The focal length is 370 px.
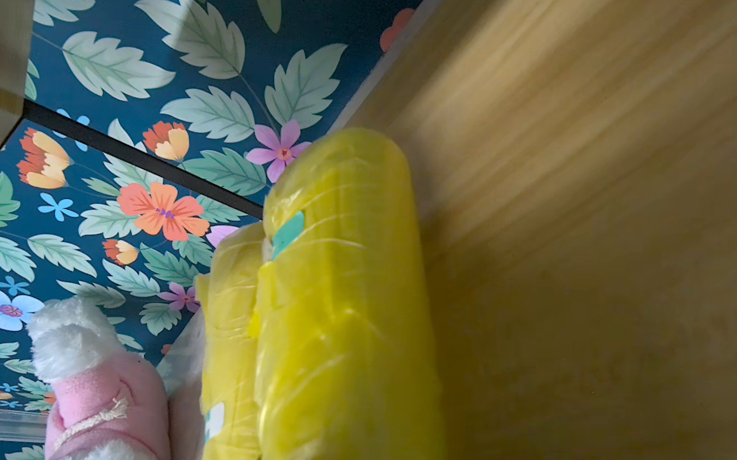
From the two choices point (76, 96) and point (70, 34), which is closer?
point (70, 34)

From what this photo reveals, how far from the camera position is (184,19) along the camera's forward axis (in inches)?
9.94

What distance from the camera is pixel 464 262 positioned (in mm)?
132

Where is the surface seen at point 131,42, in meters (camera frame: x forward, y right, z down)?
(0.257, -0.166, -0.122)

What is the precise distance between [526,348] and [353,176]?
0.068 meters

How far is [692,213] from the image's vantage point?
8.9 centimetres

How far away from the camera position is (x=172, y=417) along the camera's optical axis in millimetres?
354

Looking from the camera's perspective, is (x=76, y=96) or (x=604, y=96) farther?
(x=76, y=96)

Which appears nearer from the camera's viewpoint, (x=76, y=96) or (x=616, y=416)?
(x=616, y=416)

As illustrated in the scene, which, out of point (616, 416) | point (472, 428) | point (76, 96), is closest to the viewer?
point (616, 416)

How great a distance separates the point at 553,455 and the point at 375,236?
0.220ft

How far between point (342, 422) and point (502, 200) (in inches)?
3.45

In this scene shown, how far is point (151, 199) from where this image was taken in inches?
13.74

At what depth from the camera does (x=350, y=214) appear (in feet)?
0.353

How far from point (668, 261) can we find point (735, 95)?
0.121 feet

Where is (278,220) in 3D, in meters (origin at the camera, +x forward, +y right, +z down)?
(0.124, -0.030, -0.003)

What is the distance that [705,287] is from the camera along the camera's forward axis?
0.082m

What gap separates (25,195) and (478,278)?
40.9 cm

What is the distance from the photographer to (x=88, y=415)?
276 millimetres

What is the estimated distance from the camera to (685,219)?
0.293 feet

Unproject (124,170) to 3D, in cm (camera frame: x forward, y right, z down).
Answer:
(32.4, -22.1, -5.0)

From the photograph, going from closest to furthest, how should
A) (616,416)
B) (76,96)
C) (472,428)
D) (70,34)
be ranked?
(616,416) → (472,428) → (70,34) → (76,96)

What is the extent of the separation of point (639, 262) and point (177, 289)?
463 mm
